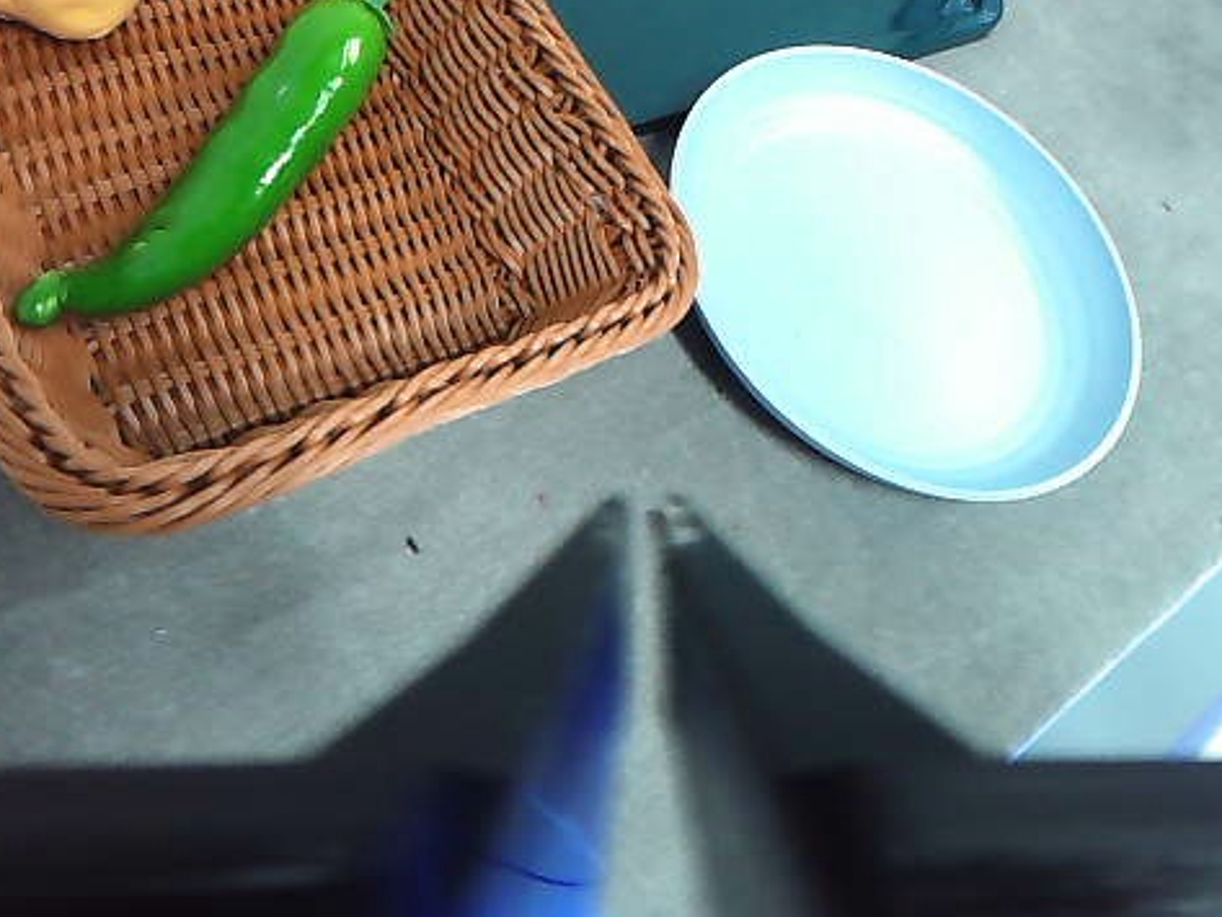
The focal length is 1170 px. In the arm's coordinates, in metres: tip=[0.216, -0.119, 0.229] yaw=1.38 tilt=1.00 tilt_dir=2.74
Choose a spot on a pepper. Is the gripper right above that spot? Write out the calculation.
Pepper: at (226, 164)
Going straight down, the gripper lands at: (382, 896)
Offset right in the picture ≈ -0.074 m
Offset up in the picture ≈ 0.183 m
Picture right, in the arm's axes = (cos(yaw), sin(yaw)) = (cos(1.38), sin(1.38)) = (0.190, 0.982)
Picture up, in the arm's axes = (-sin(yaw), cos(yaw)) = (-0.982, 0.190)
Move = offset right × picture right + offset up × picture up = -0.074 × (0.190, 0.982) + 0.183 × (-0.982, 0.190) = (-0.194, -0.038) m
New position = tip + move = (0.216, -0.119) + (-0.194, -0.038) = (0.022, -0.157) m
Length of the move = √((-0.194)² + (-0.038)²) = 0.198 m
Lined up (within 0.02 m)? 0.198 ≥ 0.02, so no
